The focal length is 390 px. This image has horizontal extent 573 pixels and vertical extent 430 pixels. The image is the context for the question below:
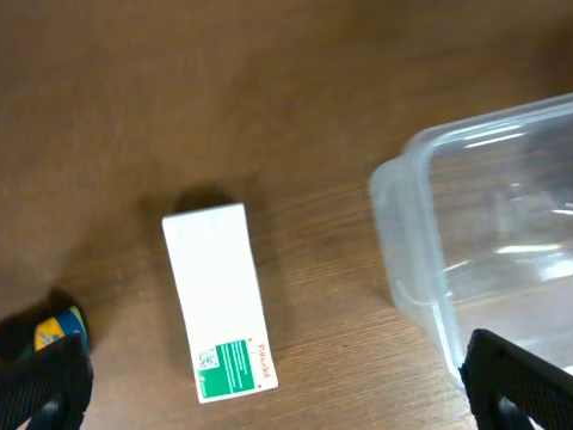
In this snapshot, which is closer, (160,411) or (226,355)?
(226,355)

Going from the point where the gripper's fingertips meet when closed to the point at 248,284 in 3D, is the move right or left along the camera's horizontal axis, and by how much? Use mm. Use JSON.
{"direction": "left", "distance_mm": 22}

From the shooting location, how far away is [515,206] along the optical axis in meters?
0.285

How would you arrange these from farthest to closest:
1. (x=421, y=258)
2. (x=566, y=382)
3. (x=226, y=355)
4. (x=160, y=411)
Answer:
(x=160, y=411)
(x=226, y=355)
(x=421, y=258)
(x=566, y=382)

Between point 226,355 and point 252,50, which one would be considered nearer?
point 226,355

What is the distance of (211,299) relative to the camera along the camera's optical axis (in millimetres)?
243

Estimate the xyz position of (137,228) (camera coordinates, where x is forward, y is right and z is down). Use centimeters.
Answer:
(26.6, -10.3, 0.9)

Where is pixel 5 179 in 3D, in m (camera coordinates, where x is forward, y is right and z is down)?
(0.258, -0.191, -0.024)

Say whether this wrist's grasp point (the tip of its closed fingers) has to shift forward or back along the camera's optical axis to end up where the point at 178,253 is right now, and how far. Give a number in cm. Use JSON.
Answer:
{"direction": "forward", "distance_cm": 14.6}

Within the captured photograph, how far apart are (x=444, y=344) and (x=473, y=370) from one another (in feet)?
0.311

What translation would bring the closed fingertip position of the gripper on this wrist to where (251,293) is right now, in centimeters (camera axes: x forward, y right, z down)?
(15.1, -2.0, 1.6)

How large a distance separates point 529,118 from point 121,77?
9.71 inches

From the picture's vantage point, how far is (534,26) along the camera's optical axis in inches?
11.24

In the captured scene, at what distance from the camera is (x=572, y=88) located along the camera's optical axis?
0.289m

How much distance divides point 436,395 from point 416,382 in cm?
1.9

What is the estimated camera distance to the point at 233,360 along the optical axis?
0.245m

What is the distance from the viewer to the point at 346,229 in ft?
0.911

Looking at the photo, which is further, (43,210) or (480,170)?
(480,170)

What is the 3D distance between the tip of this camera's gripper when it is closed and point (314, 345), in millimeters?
193

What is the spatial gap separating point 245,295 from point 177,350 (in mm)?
71

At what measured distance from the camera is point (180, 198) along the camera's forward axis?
268 mm

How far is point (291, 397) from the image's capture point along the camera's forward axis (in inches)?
10.88

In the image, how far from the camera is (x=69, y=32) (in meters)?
0.261

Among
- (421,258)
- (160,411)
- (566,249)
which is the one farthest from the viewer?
(566,249)

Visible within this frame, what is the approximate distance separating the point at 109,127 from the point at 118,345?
0.151 meters

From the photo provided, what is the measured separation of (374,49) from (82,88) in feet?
0.672

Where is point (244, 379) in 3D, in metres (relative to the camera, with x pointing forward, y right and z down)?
(0.246, -0.027, 0.105)
